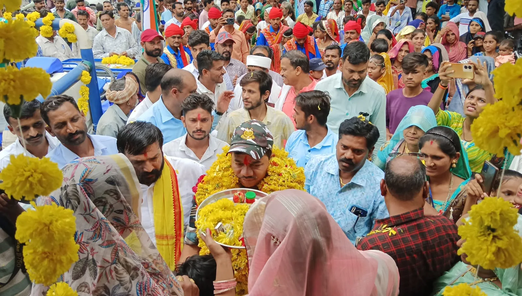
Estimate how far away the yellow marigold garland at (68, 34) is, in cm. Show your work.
Opposite edges: (68, 22), (68, 41)
Real size ≈ 24.1 cm
Apparent size = 41 - 22 = 19 px
Focal length ≈ 440 px
Distance = focal length * real size / apparent size = 440 * 24.1 / 19 = 558.1 cm
